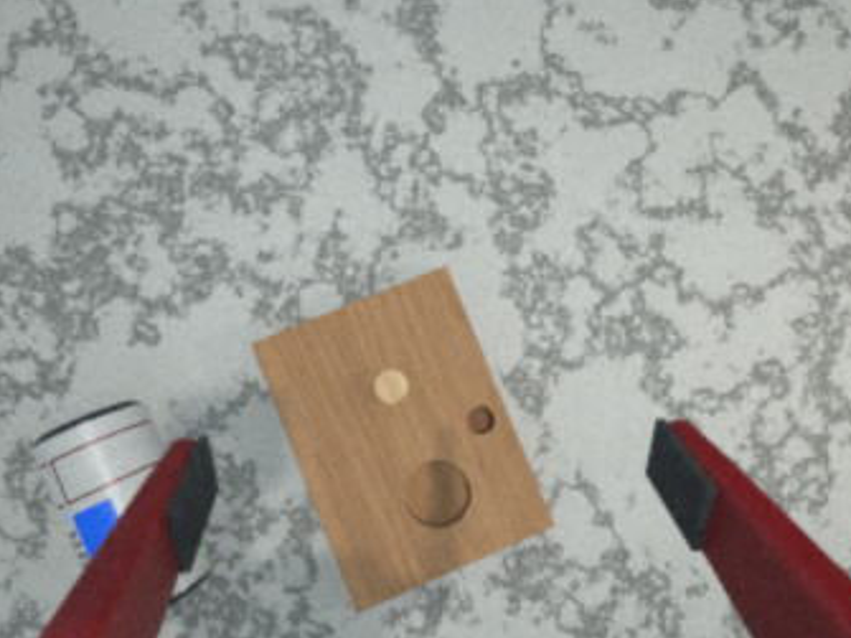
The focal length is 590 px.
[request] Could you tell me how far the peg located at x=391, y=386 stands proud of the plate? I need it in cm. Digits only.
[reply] 1.1
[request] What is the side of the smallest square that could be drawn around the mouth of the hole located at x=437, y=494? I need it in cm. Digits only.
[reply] 4.5
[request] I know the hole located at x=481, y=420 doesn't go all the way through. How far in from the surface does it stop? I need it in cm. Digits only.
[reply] 2.0
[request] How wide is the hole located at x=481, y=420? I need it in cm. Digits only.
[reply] 1.9
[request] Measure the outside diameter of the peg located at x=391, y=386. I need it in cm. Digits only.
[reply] 2.2
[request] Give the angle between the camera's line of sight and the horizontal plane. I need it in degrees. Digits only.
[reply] 83
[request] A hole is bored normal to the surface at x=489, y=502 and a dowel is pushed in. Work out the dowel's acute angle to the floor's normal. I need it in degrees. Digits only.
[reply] 0
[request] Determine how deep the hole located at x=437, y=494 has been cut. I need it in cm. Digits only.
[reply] 1.4
